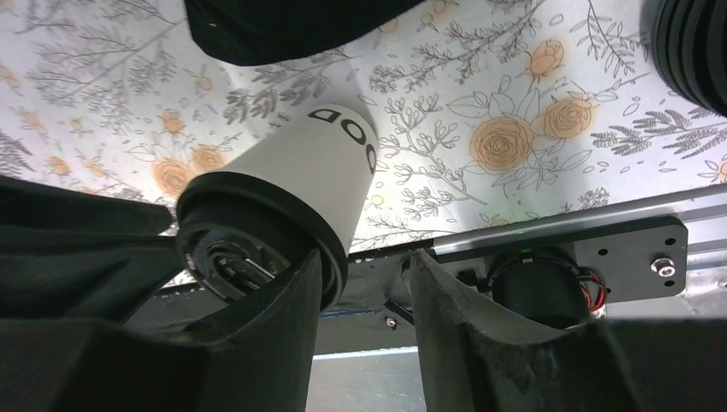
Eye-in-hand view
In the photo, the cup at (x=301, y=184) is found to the left of the gripper.
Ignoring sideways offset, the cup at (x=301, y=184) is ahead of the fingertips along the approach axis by 3 centimetres.
